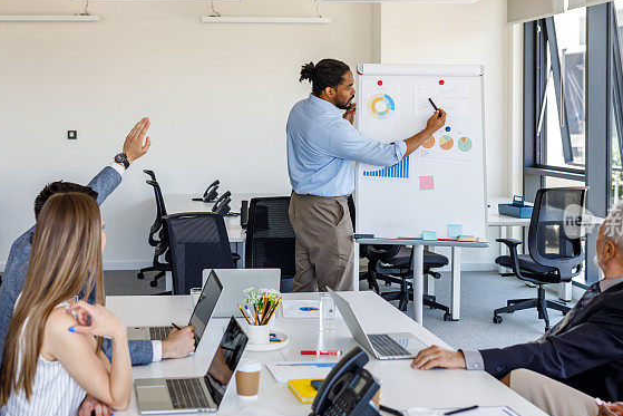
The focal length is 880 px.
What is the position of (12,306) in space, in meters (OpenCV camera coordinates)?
(-0.84, 0.28, 2.54)

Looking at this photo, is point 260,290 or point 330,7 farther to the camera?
point 330,7

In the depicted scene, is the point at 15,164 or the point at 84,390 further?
the point at 15,164

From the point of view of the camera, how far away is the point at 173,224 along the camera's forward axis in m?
4.55

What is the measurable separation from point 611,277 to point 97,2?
7362 millimetres

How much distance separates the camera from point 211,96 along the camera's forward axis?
30.3 ft

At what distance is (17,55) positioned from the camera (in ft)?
29.7

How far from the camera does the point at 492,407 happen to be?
7.74ft

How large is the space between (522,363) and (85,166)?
7138 mm

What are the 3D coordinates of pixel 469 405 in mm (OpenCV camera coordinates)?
(435, 543, 2392)

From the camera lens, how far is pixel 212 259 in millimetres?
4661

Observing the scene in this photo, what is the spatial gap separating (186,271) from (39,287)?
227 cm

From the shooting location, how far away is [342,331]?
3277 mm

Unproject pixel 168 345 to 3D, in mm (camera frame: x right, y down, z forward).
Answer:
(-470, 453, 2931)

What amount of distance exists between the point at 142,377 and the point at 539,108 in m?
6.77

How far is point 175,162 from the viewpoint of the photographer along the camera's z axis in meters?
9.22

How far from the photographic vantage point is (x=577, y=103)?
7884mm

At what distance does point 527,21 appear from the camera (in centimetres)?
856

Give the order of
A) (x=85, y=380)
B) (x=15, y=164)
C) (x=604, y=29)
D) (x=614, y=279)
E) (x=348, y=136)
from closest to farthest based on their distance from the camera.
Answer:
(x=85, y=380) → (x=614, y=279) → (x=348, y=136) → (x=604, y=29) → (x=15, y=164)

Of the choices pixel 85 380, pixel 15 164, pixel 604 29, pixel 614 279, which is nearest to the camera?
pixel 85 380

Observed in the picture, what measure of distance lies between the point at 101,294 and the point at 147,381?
0.96 ft

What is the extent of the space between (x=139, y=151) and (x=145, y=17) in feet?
18.8

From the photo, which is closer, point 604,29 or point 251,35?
point 604,29
